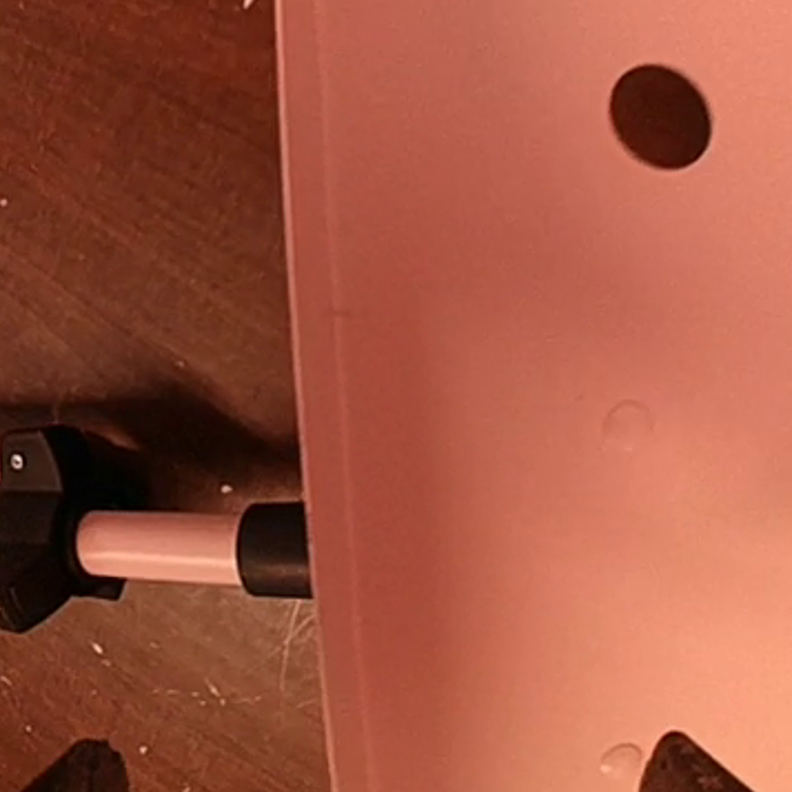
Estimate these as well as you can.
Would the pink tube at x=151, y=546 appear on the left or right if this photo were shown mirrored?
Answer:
Right.
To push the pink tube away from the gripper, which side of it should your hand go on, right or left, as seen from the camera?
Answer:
Right.
